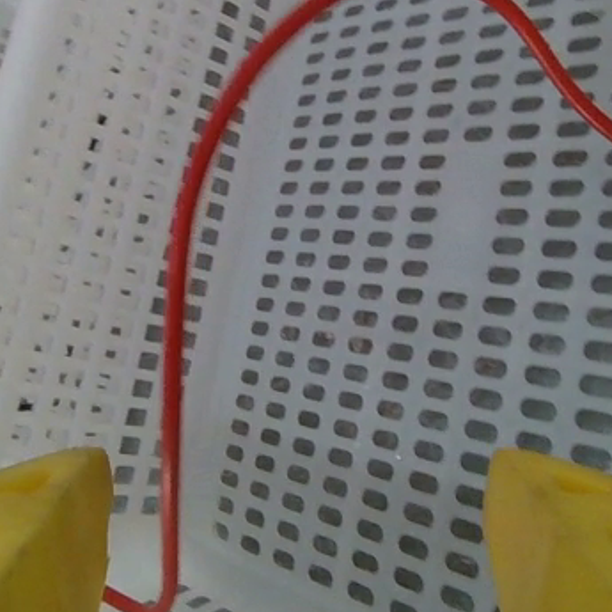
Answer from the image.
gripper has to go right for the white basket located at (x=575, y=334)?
yes
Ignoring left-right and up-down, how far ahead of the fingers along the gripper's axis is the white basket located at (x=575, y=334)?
9.3 centimeters
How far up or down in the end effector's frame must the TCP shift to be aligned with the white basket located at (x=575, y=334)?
4.2 centimeters down
